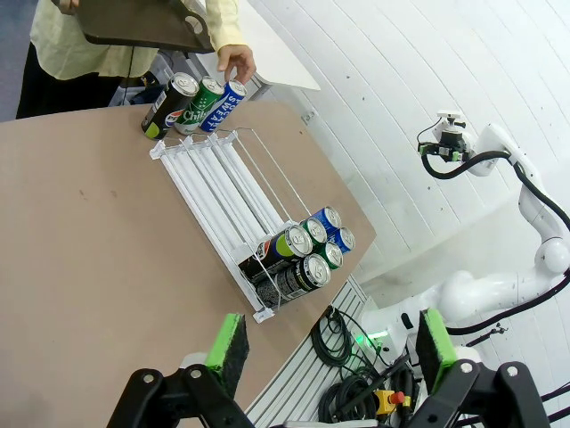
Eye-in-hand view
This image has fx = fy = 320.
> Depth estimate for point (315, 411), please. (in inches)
28.4
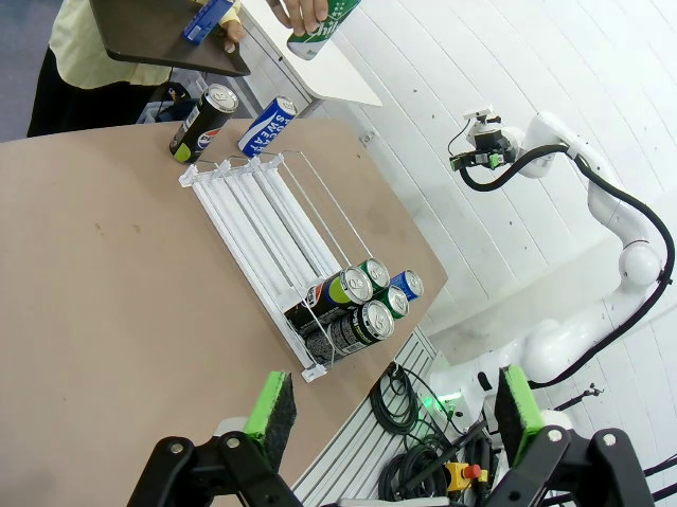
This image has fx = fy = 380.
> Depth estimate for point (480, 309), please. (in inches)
81.2
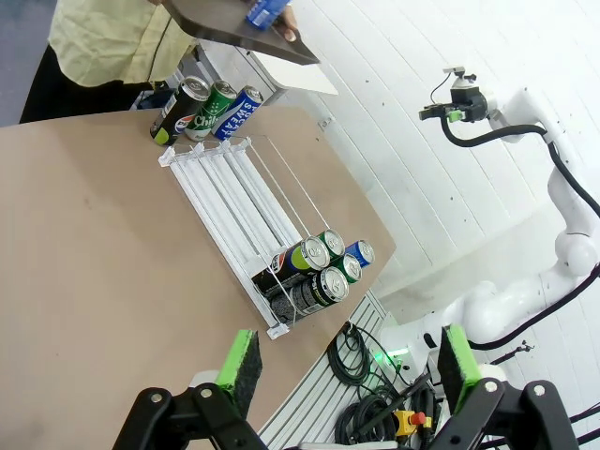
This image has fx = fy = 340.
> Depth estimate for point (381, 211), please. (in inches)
84.2
